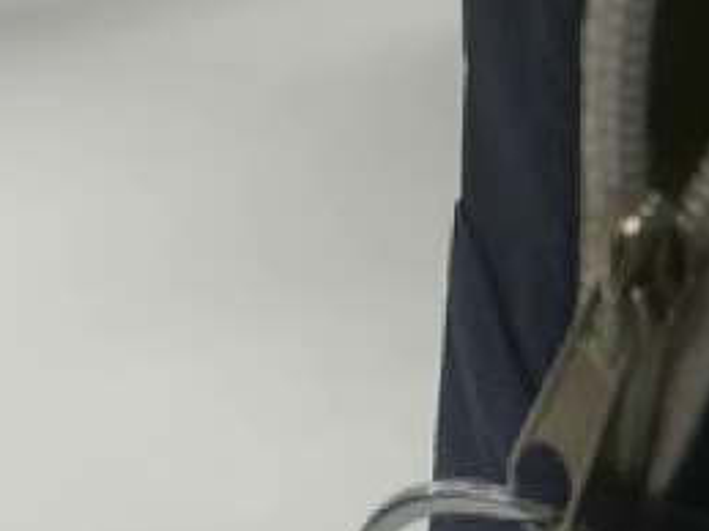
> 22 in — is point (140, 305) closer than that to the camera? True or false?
True.
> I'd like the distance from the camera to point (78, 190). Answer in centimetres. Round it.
About 36 cm.
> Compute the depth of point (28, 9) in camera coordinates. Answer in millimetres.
About 447 mm.
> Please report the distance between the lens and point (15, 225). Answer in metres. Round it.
About 0.34 m.
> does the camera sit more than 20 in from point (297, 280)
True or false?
False.
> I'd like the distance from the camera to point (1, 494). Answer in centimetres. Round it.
About 27 cm.
